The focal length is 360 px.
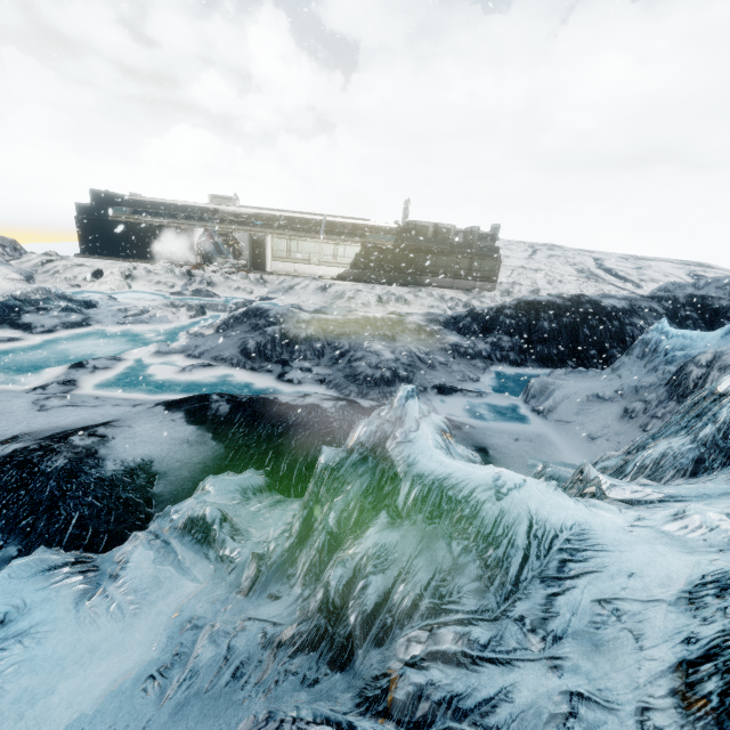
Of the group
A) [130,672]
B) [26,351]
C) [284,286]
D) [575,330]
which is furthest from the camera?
[284,286]

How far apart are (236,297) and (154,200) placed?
13640 mm

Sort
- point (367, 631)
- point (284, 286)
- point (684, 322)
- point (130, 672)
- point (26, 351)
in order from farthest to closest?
point (284, 286)
point (684, 322)
point (26, 351)
point (130, 672)
point (367, 631)

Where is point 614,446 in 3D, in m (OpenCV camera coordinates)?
(6.35, 2.08, 9.30)

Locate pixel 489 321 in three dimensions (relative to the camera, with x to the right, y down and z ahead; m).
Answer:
(6.15, -2.16, 17.97)

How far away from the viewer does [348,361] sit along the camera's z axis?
41.9 ft

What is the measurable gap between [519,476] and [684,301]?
24.7 m

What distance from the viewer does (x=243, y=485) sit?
19.7 ft

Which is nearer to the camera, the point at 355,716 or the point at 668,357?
the point at 355,716

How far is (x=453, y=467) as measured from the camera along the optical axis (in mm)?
2516

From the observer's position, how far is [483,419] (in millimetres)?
10961

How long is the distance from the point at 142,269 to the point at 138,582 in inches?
996

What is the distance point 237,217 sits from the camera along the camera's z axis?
29266 millimetres

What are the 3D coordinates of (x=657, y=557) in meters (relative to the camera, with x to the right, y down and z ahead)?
(1.38, 0.91, 1.72)

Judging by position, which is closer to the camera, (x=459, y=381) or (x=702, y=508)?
(x=702, y=508)

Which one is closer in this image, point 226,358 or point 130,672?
point 130,672

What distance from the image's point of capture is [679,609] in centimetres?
145

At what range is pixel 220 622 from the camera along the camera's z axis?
10.3 ft

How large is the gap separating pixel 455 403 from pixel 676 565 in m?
10.2

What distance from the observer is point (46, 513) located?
17.5 feet

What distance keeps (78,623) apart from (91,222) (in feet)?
105

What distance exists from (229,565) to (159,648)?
88cm

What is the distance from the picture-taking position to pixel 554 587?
1.80m
